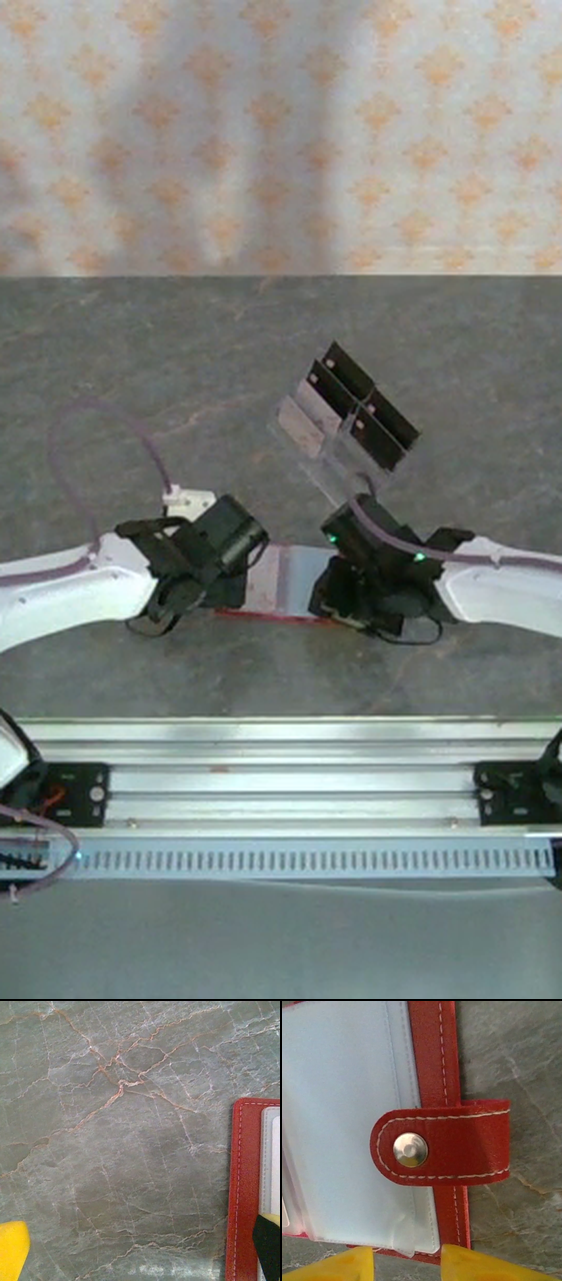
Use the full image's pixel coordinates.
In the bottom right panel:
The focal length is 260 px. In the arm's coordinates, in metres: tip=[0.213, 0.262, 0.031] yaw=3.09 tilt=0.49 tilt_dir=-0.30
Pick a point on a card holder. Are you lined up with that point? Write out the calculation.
Card holder: pixel (432, 1067)
Spot straight below the gripper: (416, 1242)
Error right in the image ≈ 0.003 m
Error up in the image ≈ 0.064 m
Image right, in the arm's axes = (cos(yaw), sin(yaw)) = (cos(3.09), sin(3.09)) = (-0.999, 0.052)
Image up, in the arm's axes = (-sin(yaw), cos(yaw)) = (-0.052, -0.999)
Move = error right × image right + error up × image up = 0.003 × (-0.999, 0.052) + 0.064 × (-0.052, -0.999) = (-0.006, -0.064) m
Goal = tip + move = (0.213, 0.262) + (-0.006, -0.064) = (0.207, 0.198) m
Length of the move = √((-0.006)² + (-0.064)²) = 0.064 m
Lined up (within 0.02 m)? 0.064 ≥ 0.02, so no
